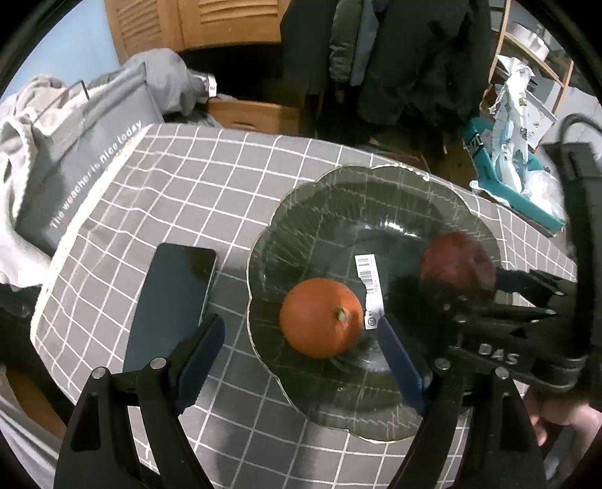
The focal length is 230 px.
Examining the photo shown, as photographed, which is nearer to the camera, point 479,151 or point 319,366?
point 319,366

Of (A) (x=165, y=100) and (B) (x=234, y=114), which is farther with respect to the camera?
(B) (x=234, y=114)

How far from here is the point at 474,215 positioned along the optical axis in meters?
0.186

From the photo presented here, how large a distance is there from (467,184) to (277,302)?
499 millimetres

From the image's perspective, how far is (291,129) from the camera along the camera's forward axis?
2.097ft

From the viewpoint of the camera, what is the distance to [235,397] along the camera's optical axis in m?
0.165

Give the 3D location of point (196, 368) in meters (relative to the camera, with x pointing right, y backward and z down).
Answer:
(-0.038, -0.073, 0.043)

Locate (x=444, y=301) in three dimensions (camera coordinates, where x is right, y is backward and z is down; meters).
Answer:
(0.093, -0.125, 0.030)

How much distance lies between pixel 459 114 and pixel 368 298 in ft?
1.648

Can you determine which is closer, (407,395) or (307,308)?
(407,395)

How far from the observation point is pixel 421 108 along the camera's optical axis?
421 mm

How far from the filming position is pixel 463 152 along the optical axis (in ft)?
1.374

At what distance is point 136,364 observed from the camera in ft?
0.525

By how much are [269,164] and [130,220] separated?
189mm

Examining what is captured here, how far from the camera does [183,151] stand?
0.273m

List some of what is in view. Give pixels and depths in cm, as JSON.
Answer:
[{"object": "barcode sticker", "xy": [368, 272], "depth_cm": 22.1}, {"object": "plate", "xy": [376, 188], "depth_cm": 24.4}, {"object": "checked cloth", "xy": [196, 181], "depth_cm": 26.0}]

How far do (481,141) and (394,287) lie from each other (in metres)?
0.454

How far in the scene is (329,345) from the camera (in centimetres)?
15.0
